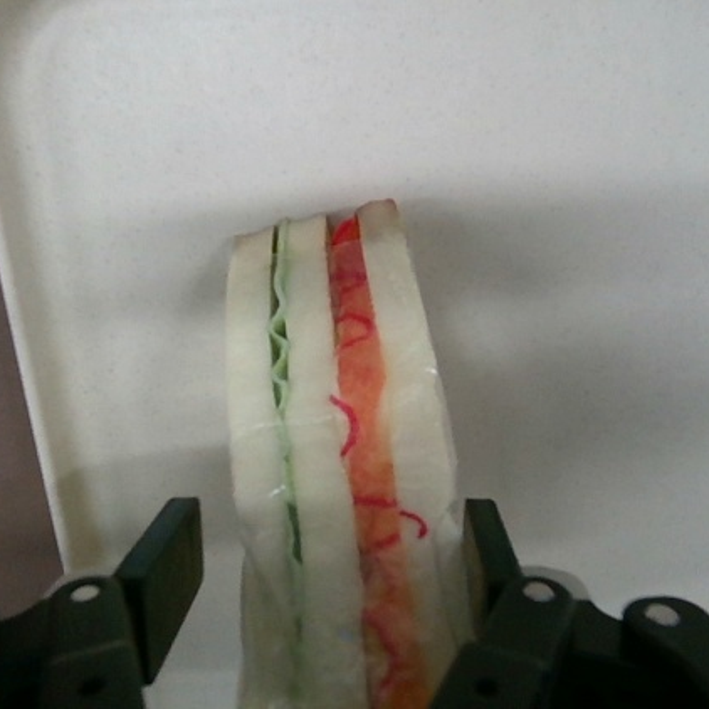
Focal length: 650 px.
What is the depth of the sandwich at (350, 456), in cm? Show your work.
Actual size: about 4.7 cm
Edge pixels: (230, 461), (454, 453)
Size in pixels = sqrt((454 - 230)^2 + (461 - 453)^2) = 224 px
Depth = focal length * actual size / size in pixels = 650 * 4.7 / 224 = 13.6 cm
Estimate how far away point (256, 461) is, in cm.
13.7
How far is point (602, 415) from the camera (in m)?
0.208
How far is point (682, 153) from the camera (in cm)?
19.0
